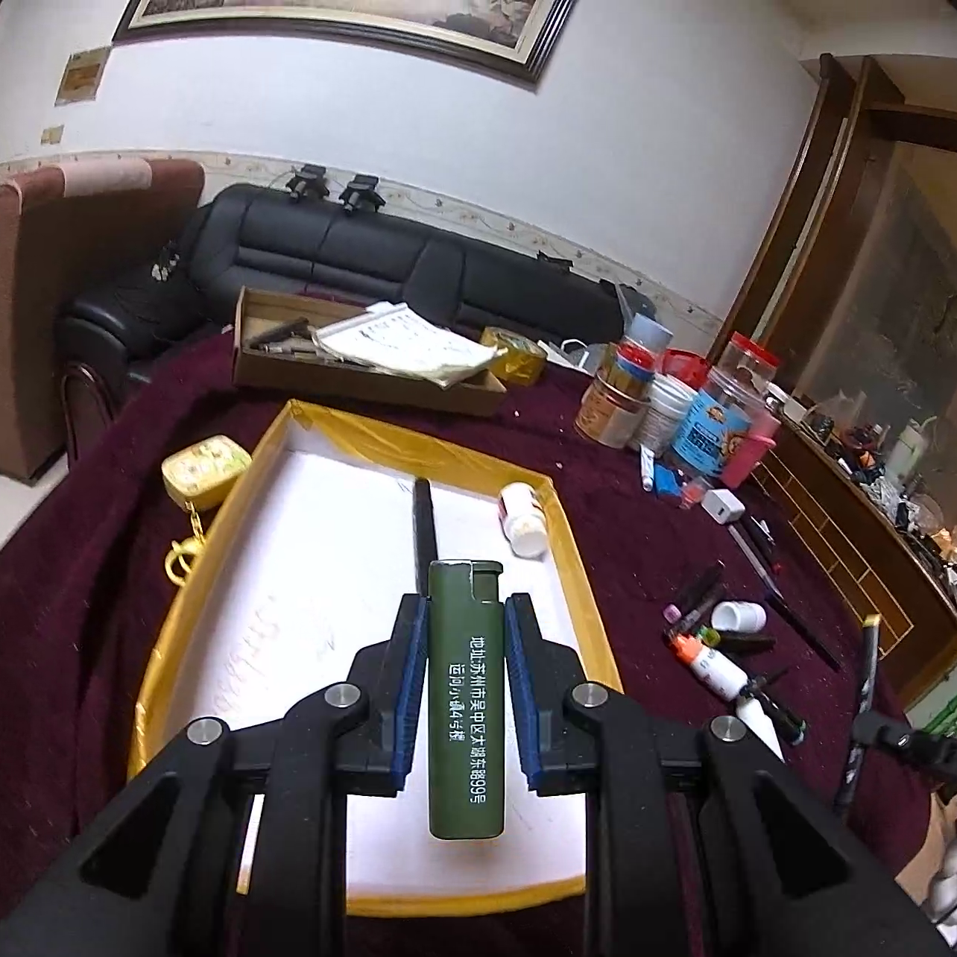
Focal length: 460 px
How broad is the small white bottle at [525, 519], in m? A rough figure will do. 0.04 metres wide.
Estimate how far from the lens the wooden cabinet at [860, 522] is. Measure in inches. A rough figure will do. Approximately 34 inches.
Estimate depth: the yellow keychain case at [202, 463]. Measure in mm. About 285 millimetres from the camera.
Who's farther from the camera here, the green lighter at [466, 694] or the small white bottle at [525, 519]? The small white bottle, it's more distant.
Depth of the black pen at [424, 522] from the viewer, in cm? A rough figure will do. Maybe 33 centimetres.
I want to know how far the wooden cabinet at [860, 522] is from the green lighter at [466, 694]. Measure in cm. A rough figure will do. Approximately 126 centimetres.
